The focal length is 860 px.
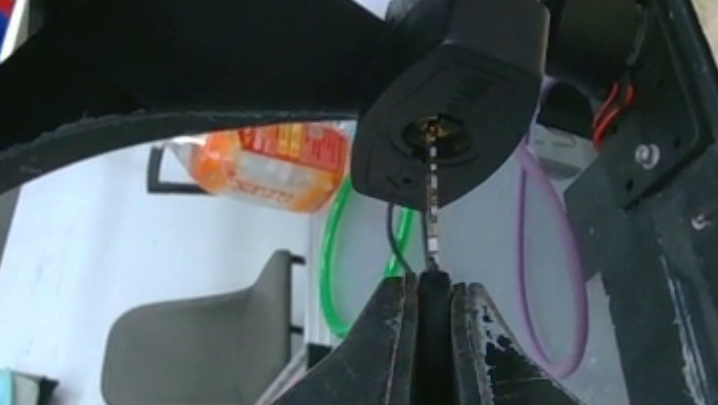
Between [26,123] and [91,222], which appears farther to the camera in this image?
[91,222]

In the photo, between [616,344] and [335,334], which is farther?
[335,334]

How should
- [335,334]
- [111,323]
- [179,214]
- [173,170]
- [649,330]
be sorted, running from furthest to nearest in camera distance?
[179,214] > [111,323] > [173,170] > [335,334] > [649,330]

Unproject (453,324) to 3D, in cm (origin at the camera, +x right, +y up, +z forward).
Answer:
(1.3, -1.6, 11.6)

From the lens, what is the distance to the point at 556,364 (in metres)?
0.490

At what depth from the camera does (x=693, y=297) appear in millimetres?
401

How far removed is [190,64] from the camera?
18.7 cm

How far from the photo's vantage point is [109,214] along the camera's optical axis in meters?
2.976

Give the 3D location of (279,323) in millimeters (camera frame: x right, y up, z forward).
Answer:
(-218, -340, 2506)

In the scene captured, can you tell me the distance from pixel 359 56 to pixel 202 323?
2.617 m

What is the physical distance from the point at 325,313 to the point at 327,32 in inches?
26.61

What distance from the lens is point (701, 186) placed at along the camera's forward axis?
1.345 feet

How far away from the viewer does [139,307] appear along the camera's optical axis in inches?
107.79

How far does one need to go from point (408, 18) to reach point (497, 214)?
0.441 m

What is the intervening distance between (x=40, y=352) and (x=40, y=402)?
0.150 metres

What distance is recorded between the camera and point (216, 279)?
299.6 centimetres

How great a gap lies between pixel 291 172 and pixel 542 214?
391 millimetres

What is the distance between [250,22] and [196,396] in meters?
2.489

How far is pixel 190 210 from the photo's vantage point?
311.5 centimetres

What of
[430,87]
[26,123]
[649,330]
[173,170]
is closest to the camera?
[430,87]

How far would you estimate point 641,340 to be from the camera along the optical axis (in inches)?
16.74

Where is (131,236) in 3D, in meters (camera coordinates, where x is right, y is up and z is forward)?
(-0.748, -0.108, 2.966)

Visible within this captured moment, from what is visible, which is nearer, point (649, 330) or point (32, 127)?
point (32, 127)
